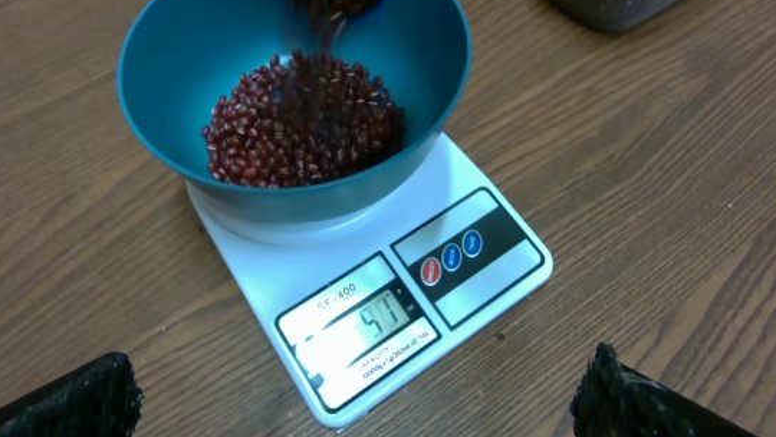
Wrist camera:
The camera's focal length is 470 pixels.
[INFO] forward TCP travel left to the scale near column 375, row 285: 0.14 metres.
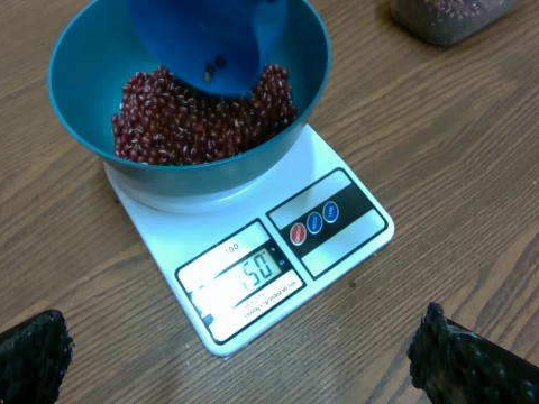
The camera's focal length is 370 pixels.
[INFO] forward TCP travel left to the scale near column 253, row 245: 0.14 metres.
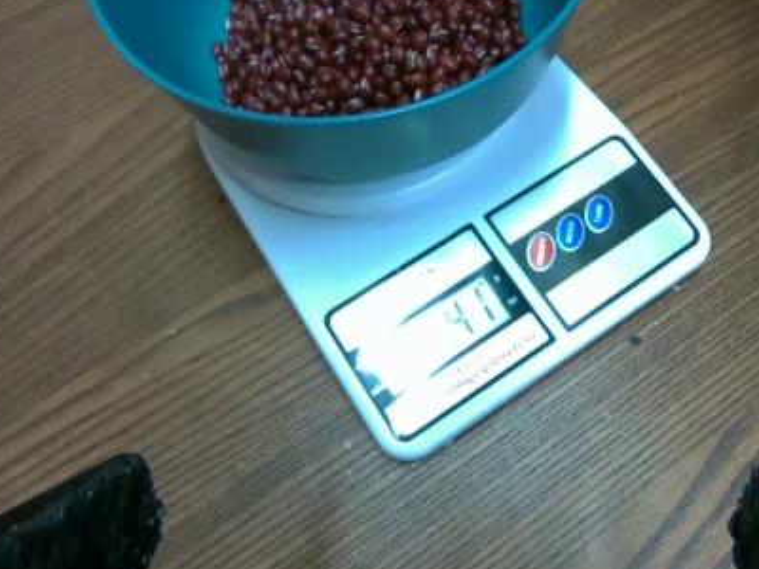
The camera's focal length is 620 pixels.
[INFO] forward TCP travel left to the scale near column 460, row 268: 0.14 metres.
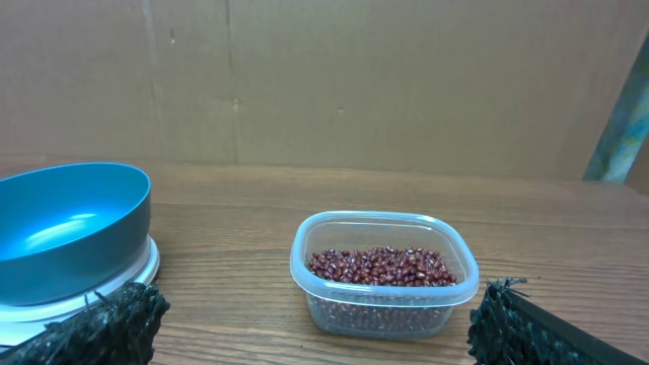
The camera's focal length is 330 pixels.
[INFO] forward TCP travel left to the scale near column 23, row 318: 0.12 metres.
